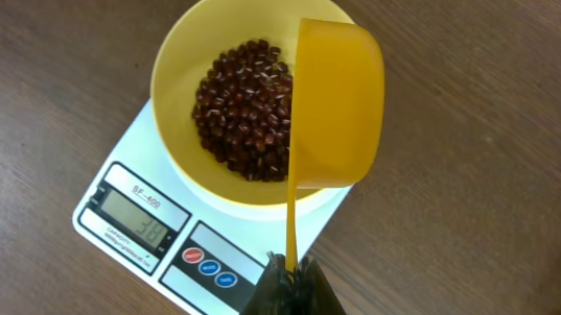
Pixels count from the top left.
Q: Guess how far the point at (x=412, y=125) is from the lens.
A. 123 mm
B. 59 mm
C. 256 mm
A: C
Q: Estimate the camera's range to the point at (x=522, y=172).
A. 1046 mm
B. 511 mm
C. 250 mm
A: C
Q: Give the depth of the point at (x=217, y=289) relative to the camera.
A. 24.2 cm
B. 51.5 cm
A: A
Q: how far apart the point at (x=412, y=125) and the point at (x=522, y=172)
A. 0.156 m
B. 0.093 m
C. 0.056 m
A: B
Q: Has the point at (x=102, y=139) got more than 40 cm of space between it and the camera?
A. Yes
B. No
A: B
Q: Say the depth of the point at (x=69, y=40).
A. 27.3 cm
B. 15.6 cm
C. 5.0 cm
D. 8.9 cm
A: A
